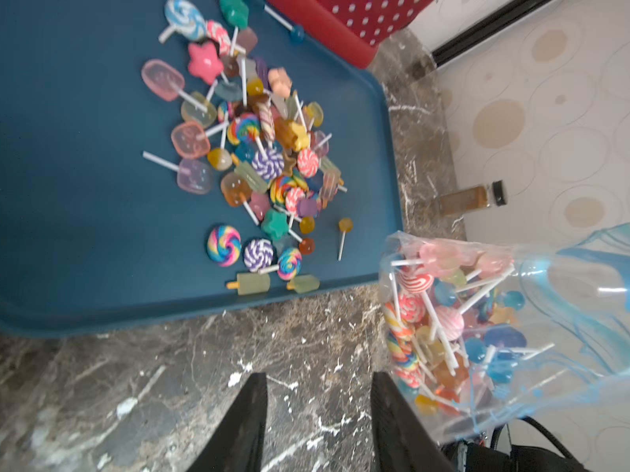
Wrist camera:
[INFO] point column 474, row 35 depth from viewpoint: 62.1 centimeters
[INFO] point column 31, row 77 distance from lens: 13.2 centimeters
[INFO] depth reading for point column 200, row 354: 17.4 centimeters
[INFO] point column 235, row 220 to point column 91, row 389 depth separation: 6.3 centimeters
[INFO] point column 260, row 132 distance from viewpoint: 20.2 centimeters
[INFO] point column 349, row 425 distance from lens: 26.0 centimeters
